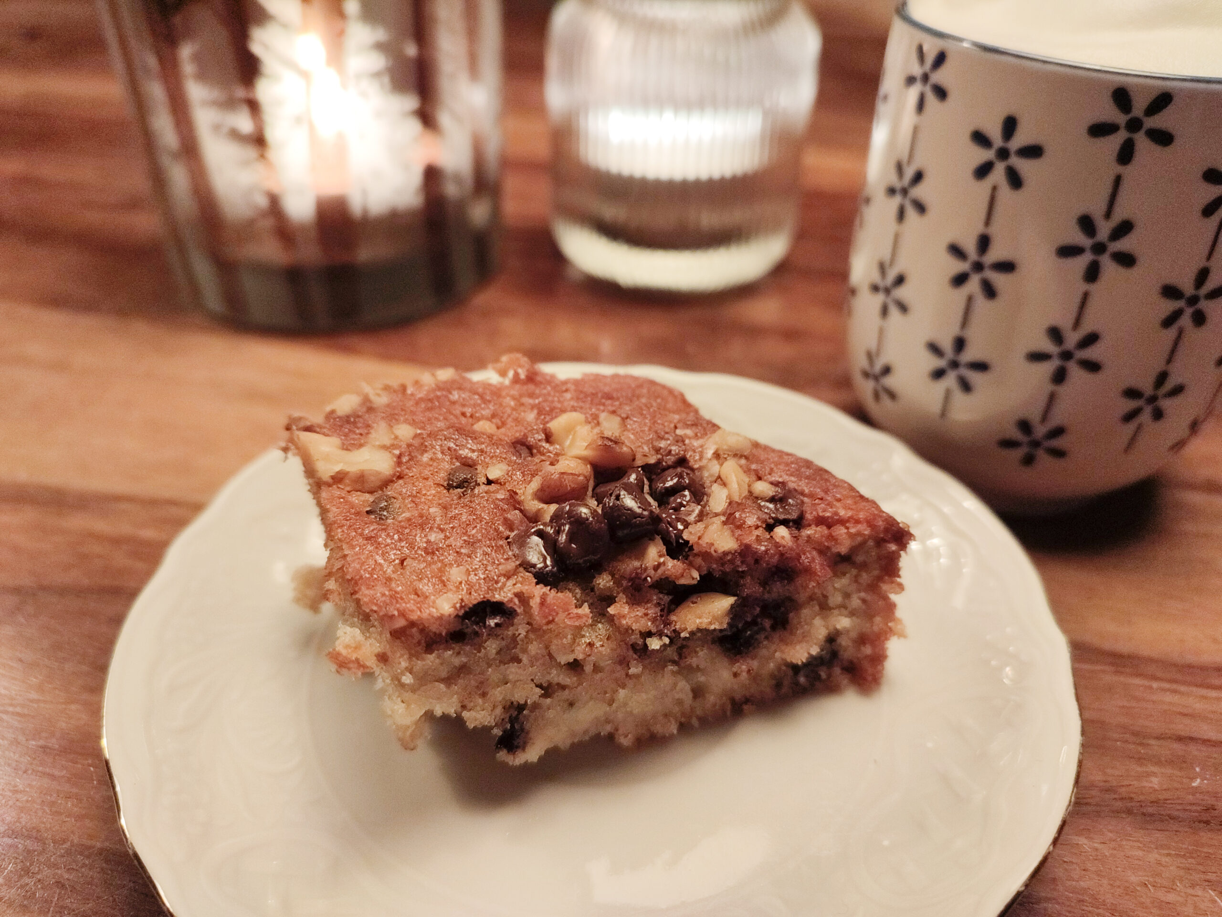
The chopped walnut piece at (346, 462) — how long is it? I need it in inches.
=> 0.7 inches
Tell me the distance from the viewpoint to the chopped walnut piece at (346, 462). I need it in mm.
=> 218 millimetres
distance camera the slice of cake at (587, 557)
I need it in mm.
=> 207 millimetres
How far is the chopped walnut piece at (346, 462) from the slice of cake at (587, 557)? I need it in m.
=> 0.045 metres
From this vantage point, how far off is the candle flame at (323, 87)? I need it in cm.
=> 28.4 centimetres
